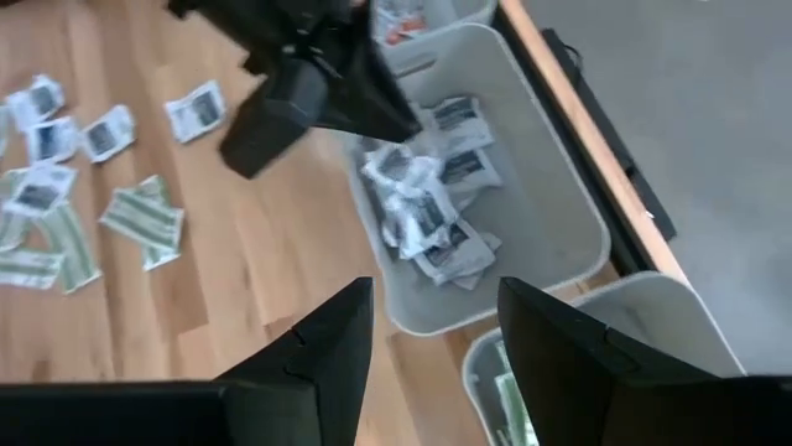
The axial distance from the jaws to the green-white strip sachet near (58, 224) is 253 mm.
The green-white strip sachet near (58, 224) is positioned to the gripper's left.
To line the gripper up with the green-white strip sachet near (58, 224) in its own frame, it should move 336 mm to the left and 78 mm down.
